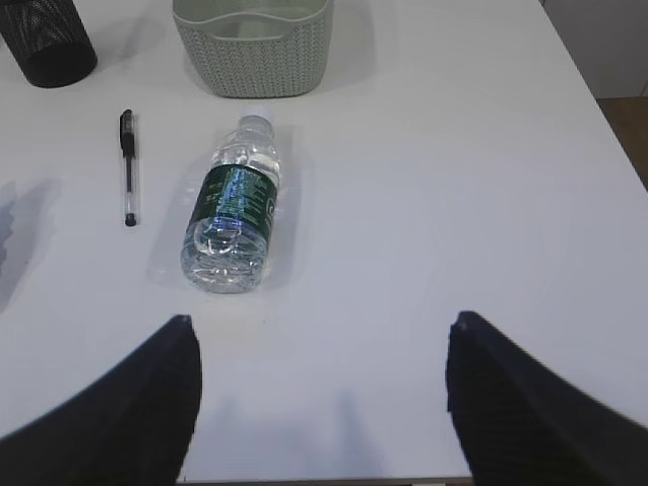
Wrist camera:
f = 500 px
What's the length of the vector from the spot at x=95, y=149 to the spot at x=523, y=369, in cm? 48.4
Report the point-to-point distance between the spot at x=400, y=91 and the spot at x=41, y=291. [cm] 37.9
From where this photo was taken, how far away is the spot at x=95, y=149, in cm? 48.4
Find the distance between the spot at x=400, y=91 and the camera. [cm] 51.7
Which is nearer to the camera, would you say: the spot at x=41, y=291 or the spot at x=523, y=369? spot at x=523, y=369
Is the spot at x=269, y=179 nearer the camera than the spot at x=222, y=125, or is it the reverse? spot at x=269, y=179
